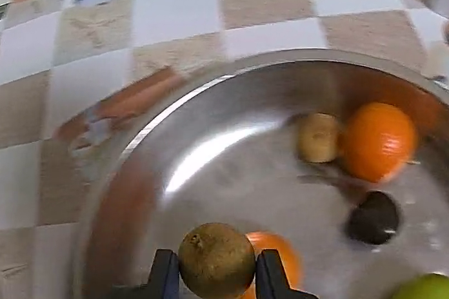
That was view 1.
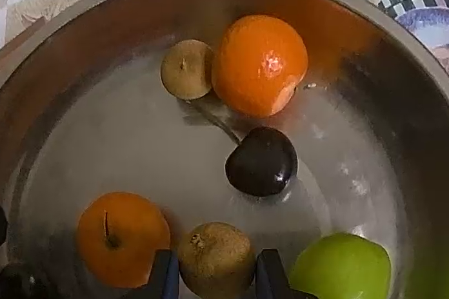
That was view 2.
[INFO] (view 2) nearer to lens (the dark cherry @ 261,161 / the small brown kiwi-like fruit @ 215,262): the small brown kiwi-like fruit
